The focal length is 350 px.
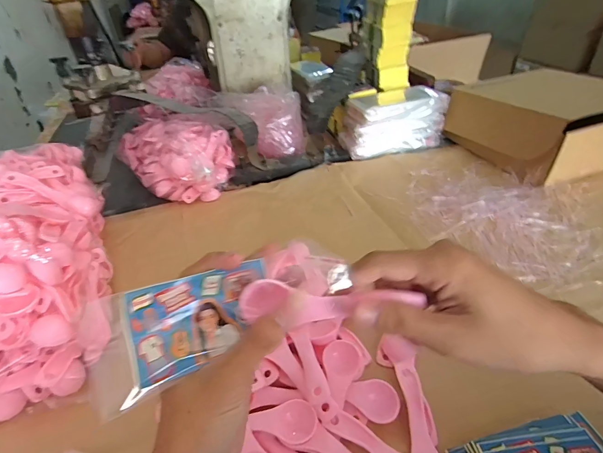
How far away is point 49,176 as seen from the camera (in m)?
0.487

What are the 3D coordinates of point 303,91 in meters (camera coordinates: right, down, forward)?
(0.004, -0.359, 0.937)

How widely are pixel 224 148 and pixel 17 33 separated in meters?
2.058

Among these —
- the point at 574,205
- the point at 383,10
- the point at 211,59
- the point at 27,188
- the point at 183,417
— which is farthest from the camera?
the point at 211,59

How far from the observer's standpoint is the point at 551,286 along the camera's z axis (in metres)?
0.442

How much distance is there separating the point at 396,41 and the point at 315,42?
2.055 ft

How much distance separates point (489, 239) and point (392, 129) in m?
0.319

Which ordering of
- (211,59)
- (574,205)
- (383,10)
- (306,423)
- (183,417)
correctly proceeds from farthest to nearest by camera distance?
(211,59) > (383,10) > (574,205) > (306,423) > (183,417)

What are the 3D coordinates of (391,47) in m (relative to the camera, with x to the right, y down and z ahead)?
(0.180, -0.360, 0.714)

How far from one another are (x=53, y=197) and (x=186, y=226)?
18.8cm

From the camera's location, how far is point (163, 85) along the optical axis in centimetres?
92.5

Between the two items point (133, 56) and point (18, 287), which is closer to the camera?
point (18, 287)

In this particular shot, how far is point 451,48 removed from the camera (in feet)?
4.933

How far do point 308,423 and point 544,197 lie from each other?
1.697 feet

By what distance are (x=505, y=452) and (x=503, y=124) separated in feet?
1.839

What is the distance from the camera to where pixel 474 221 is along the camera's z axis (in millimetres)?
525

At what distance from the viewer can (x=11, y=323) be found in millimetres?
322

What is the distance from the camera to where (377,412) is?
0.324 m

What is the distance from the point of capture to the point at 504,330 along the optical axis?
0.642 feet

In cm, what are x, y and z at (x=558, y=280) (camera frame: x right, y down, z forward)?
(31.7, 6.7, 44.7)

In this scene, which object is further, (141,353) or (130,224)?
(130,224)

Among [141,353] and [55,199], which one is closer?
[141,353]

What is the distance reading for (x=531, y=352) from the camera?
7.89 inches
